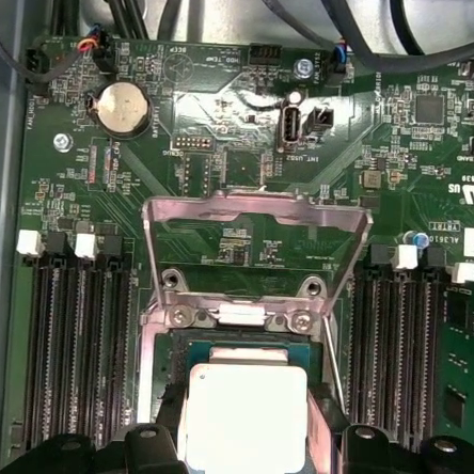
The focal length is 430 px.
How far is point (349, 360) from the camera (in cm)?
16.3
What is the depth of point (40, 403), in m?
0.16
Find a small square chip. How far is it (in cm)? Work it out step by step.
Position in the image: (429, 108)
Edge pixels: (415, 109), (443, 109)
Span in the image = 443 - 415 = 28 px
Real span ~ 1.1 cm
Distance = focal length * real span / span in the image = 430 * 1.1 / 28 = 16.9 cm
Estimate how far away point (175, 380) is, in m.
0.16
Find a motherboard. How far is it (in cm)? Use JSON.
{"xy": [448, 311], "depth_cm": 15.6}
